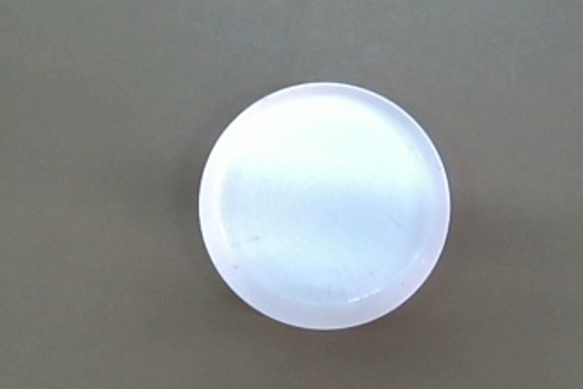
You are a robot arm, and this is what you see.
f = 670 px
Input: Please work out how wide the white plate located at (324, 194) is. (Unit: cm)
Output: My estimate is 18.6 cm.
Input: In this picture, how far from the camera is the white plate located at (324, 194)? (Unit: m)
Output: The depth is 0.506 m.
